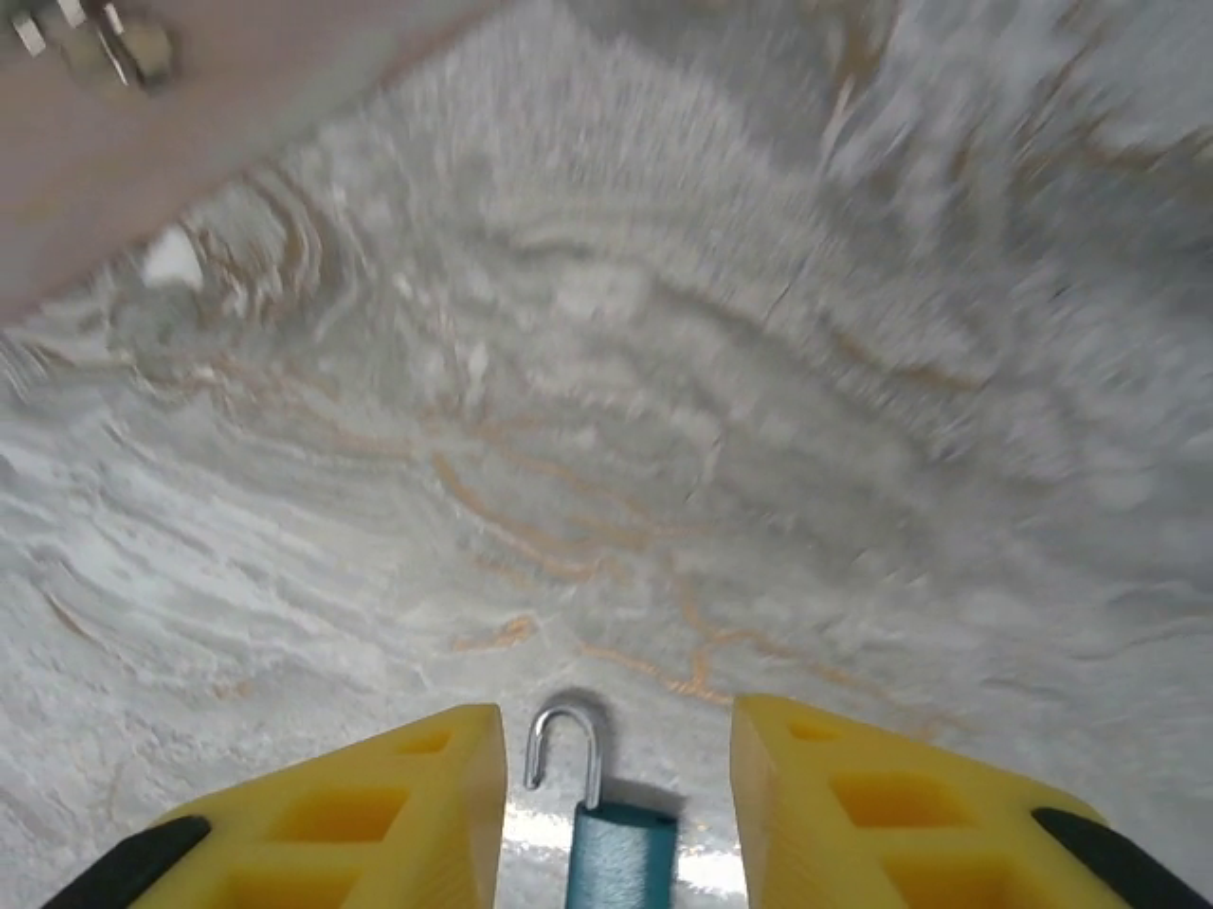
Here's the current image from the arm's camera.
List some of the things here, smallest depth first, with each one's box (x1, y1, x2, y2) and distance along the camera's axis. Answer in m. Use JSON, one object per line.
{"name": "teal padlock", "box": [525, 701, 679, 909], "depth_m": 0.170}
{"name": "brown wooden board", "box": [0, 0, 506, 324], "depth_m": 0.190}

